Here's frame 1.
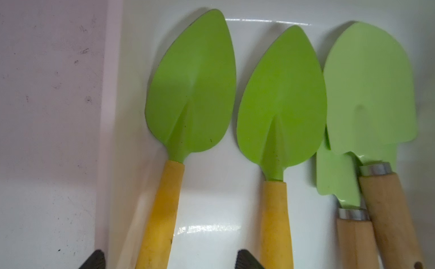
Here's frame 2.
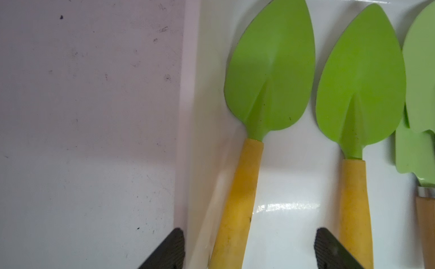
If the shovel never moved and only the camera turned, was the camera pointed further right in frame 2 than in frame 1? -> No.
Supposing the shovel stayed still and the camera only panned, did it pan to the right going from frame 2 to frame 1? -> Yes.
